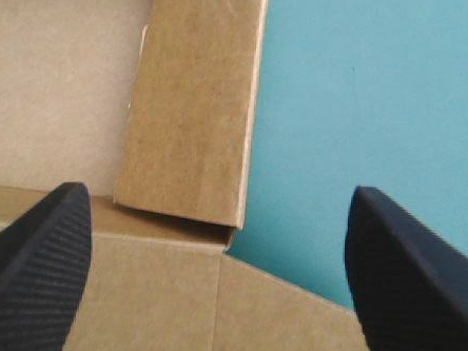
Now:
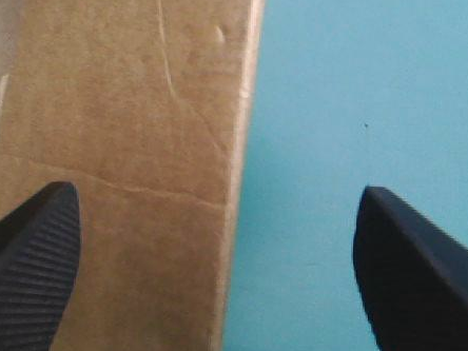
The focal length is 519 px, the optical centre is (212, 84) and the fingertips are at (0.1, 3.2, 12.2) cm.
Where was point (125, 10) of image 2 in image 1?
out of view
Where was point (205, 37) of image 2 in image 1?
out of view
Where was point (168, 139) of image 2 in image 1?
[228, 31]
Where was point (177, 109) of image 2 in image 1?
[233, 17]
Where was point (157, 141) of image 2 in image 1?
[223, 33]
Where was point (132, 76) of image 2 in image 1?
[211, 8]
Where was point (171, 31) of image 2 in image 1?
out of view
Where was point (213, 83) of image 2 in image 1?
[249, 0]
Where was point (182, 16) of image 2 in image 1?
out of view
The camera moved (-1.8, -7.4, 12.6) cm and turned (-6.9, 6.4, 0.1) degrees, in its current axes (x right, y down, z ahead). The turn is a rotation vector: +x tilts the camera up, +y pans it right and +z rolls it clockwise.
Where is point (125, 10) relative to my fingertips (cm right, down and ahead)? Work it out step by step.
Same point in image 1: out of view, so can't triangulate
Depth ≈ 13.8 cm
Right of the camera = (x - centre x) × depth / focal length = (125 - 212) × 13.8 / 519 = -2.3 cm
Down from the camera = (y - centre y) × depth / focal length = (10 - 84) × 13.8 / 519 = -2.0 cm
From the fingertips = (right, down, depth) - fingertips = (-2.3, -2.0, 13.8) - (0.1, 3.2, 12.2) = (-2.4, -5.2, 1.6) cm
Is that point where the fingertips would close? no
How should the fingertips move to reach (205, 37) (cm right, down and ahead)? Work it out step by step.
Same point in image 1: out of view, so can't triangulate
Depth ≈ 12.3 cm
Right of the camera = (x - centre x) × depth / focal length = (205 - 212) × 12.3 / 519 = -0.2 cm
Down from the camera = (y - centre y) × depth / focal length = (37 - 84) × 12.3 / 519 = -1.1 cm
From the fingertips = (right, down, depth) - fingertips = (-0.2, -1.1, 12.3) - (0.1, 3.2, 12.2) = (-0.3, -4.3, 0.1) cm
Is that point where the fingertips would close? no
